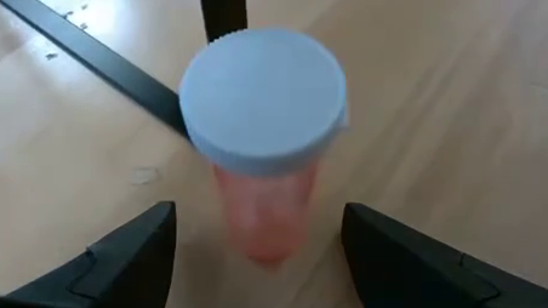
Operator: I need to line up with the pink medicine bottle at pixel x=262, y=84. How far sideways? In inches, please.
Robot: left by 0.2 in
Operator: For this image, determine the depth of the pink medicine bottle at pixel x=262, y=84.
[a] 4.0 in
[b] 2.4 in
Robot: [b] 2.4 in
